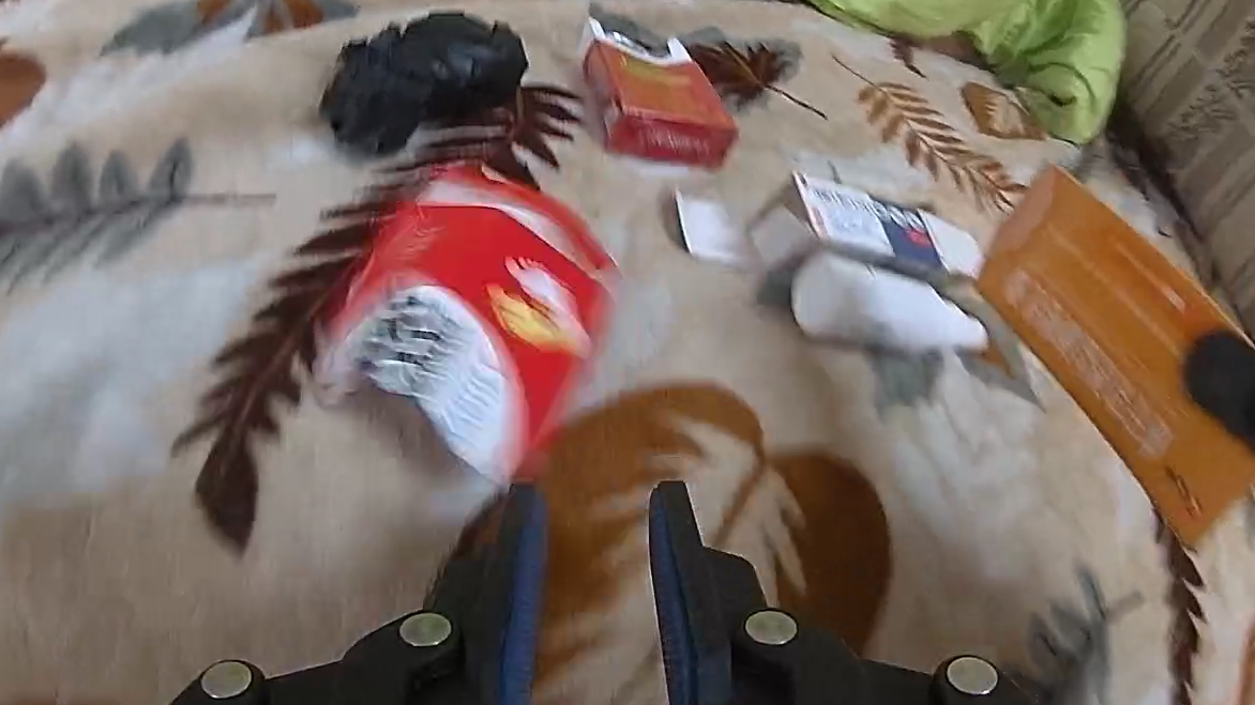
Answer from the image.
Tell me how wide the red carton at (480,302) is.
(a) 0.20 m (b) 0.12 m (c) 0.07 m
(c)
In this picture, how far from the camera is the orange rectangular box at (1086,292)?
(a) 0.14 m (b) 0.10 m (c) 0.07 m (d) 0.05 m
(a)
Find the distance between the red carton at (480,302) and the camera.
(a) 0.16 m (b) 0.23 m
(a)
